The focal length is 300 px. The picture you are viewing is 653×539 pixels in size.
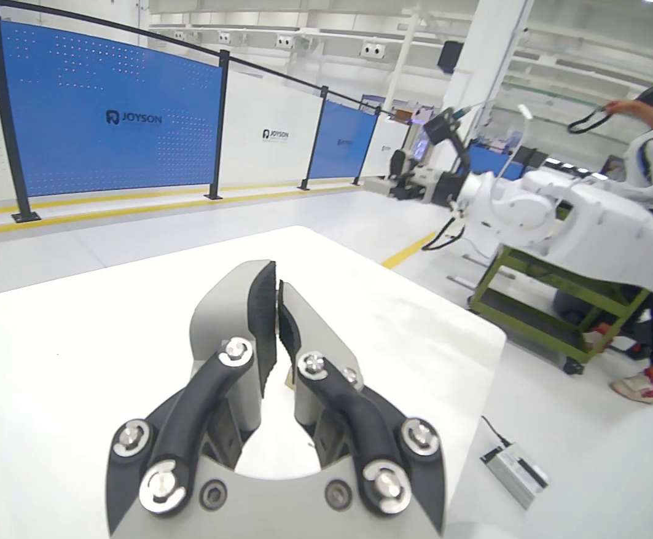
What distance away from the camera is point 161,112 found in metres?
1.968

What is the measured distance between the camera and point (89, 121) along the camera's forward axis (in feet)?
5.305

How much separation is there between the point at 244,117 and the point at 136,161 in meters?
1.063

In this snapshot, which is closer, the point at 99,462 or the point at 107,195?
the point at 99,462

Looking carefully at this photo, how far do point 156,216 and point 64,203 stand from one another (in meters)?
0.576

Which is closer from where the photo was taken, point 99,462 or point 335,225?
point 99,462

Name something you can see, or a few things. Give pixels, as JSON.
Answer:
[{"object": "green cart", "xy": [535, 304]}, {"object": "small grey box", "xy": [514, 465]}]

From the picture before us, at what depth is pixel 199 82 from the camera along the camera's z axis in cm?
210.8

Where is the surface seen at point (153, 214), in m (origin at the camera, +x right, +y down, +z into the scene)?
(-1.233, -0.402, 1.971)

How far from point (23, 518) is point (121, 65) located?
90.49 inches

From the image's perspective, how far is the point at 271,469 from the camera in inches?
10.87

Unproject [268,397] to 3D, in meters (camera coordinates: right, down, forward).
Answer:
(-0.071, 0.159, 0.349)

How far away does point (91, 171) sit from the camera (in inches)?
68.26

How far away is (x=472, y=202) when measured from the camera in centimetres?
48.8

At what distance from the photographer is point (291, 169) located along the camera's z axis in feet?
11.435

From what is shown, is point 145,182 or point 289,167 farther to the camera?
point 289,167

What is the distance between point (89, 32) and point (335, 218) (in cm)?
228.4

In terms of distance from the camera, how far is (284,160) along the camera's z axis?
3305 millimetres
